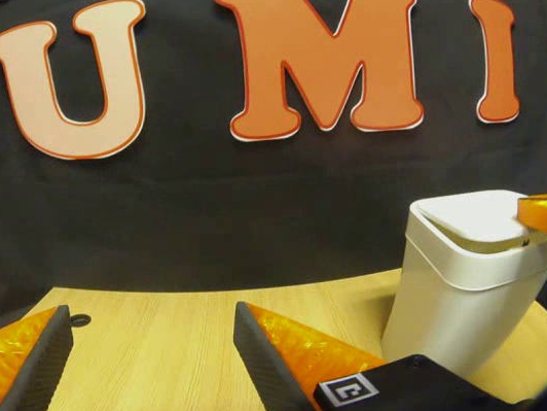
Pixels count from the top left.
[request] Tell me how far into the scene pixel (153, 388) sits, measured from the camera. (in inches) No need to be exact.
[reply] 16 in.
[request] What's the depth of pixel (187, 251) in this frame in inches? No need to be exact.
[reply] 24 in.
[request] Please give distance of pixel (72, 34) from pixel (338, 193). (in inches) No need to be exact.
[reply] 22 in.
